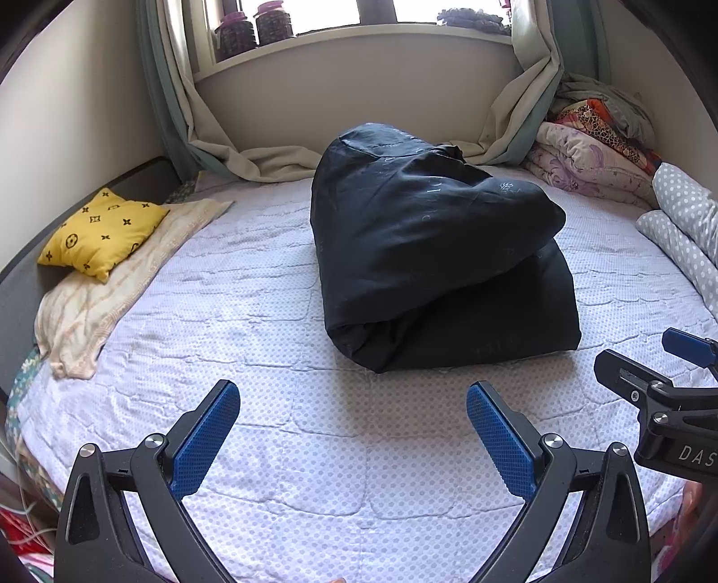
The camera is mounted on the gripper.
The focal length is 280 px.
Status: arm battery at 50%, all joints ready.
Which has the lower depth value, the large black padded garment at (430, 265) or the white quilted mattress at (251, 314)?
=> The large black padded garment.
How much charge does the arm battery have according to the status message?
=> 50% charge
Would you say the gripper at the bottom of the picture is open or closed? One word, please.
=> Open
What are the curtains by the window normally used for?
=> They are normally used to block light and give privacy.
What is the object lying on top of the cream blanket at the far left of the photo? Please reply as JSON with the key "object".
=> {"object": "yellow pillow with dark patterns"}
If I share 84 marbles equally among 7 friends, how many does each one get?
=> Each friend gets 12 marbles.
